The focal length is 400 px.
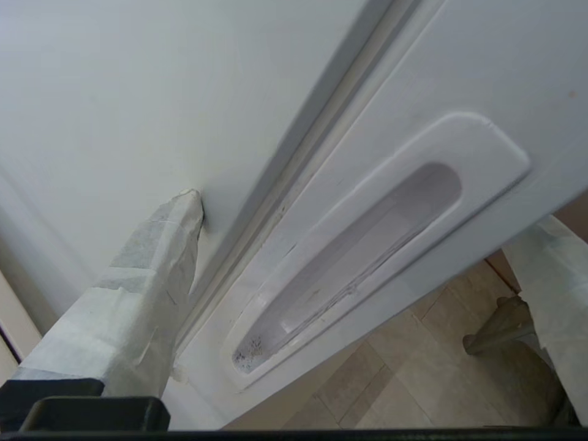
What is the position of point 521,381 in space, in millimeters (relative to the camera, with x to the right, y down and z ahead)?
(984, 698, 1657)

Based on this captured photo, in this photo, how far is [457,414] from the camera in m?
1.418

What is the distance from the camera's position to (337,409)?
1214 millimetres

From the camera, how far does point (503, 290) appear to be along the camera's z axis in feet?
6.193

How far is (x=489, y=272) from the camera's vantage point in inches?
74.70

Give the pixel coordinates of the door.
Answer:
(414, 184)

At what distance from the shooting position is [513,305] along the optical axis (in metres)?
1.645

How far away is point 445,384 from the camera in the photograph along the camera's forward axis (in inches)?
57.36

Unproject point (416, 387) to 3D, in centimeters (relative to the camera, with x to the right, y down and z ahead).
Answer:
(43.7, 59.7, 138.9)

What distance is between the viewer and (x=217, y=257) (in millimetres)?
149

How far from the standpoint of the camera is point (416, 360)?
1.448 m

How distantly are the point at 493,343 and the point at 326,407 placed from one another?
2.399ft
